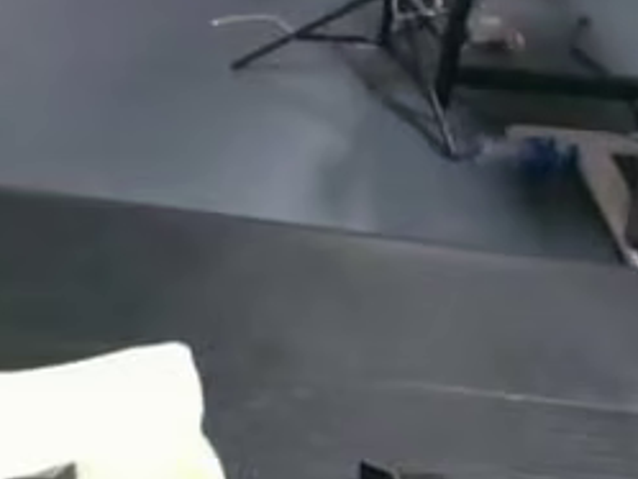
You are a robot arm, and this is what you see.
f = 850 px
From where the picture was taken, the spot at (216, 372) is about 25.3 centimeters away.
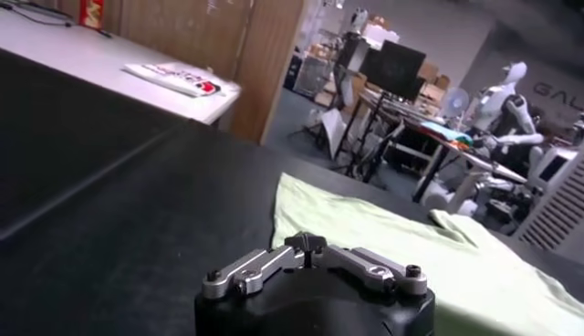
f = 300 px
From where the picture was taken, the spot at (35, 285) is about 21.5 centimeters away.
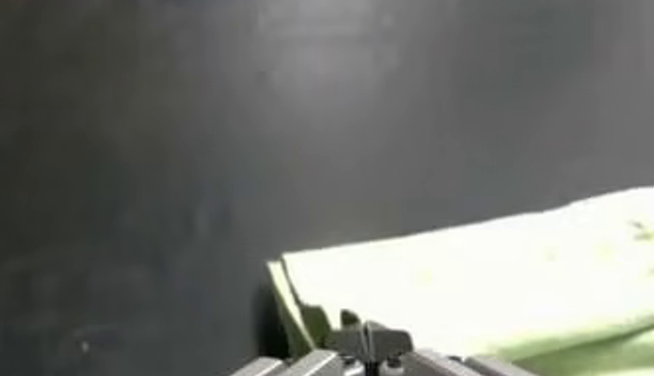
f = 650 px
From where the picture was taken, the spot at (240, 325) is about 30.0 centimeters away.
